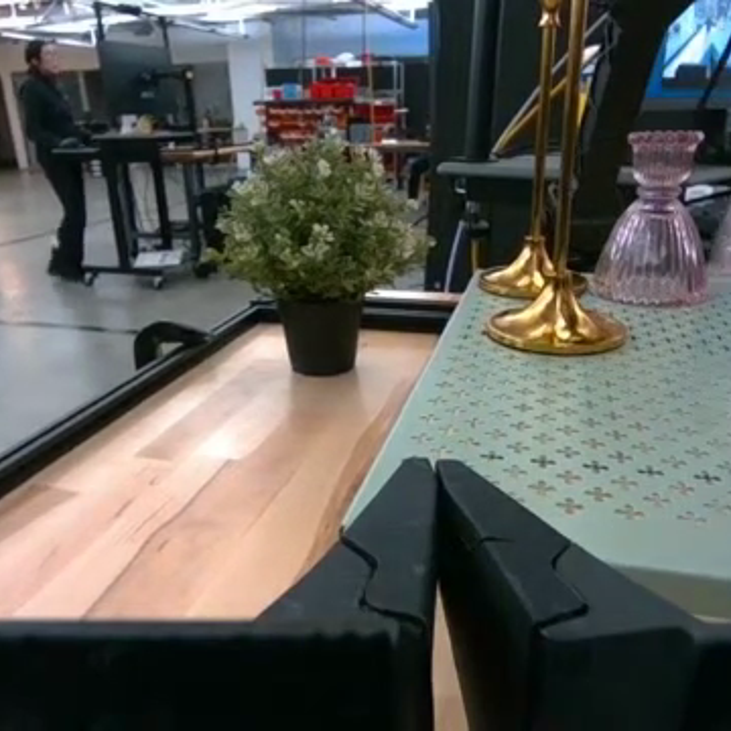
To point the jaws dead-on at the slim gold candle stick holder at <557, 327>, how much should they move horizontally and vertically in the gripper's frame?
Move the gripper 7.3 cm to the right and 2.9 cm down.
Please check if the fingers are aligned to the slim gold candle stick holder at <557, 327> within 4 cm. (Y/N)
N.
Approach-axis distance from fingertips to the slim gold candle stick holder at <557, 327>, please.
Close to 19.6 cm.
